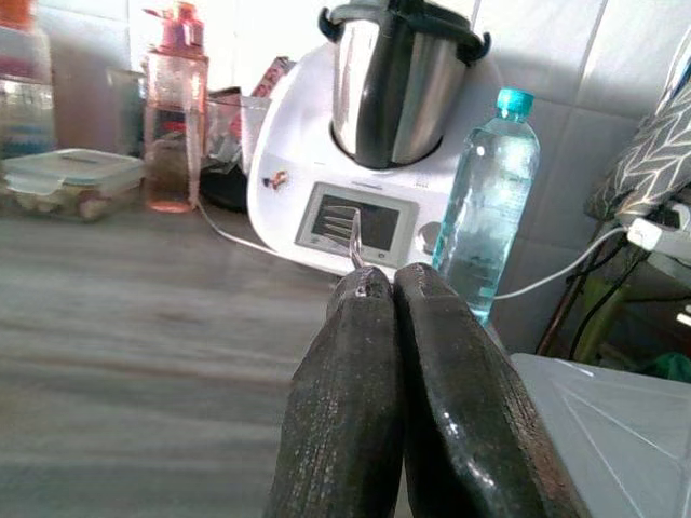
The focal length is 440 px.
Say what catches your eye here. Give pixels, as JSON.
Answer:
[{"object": "fork", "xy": [348, 229]}]

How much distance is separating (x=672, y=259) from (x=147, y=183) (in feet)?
2.215

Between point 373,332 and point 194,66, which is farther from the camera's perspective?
point 194,66

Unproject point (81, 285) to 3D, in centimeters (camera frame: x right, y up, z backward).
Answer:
(-23.1, -3.0, -37.8)

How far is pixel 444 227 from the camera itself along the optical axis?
16.27 inches

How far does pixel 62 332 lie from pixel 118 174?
0.935ft

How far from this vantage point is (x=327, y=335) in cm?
7.0

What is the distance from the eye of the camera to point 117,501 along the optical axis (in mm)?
207

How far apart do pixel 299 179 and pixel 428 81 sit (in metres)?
0.185

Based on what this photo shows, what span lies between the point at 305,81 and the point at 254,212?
7.84 inches

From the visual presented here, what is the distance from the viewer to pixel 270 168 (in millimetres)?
520

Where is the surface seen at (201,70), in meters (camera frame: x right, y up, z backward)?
(-0.191, 0.240, -0.573)

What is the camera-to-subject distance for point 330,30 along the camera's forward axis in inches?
19.92

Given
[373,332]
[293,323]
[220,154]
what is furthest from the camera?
[220,154]

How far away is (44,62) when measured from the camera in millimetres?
559

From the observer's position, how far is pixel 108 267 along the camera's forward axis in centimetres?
41.7

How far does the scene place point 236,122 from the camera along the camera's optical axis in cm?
68.0

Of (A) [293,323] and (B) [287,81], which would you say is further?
(B) [287,81]
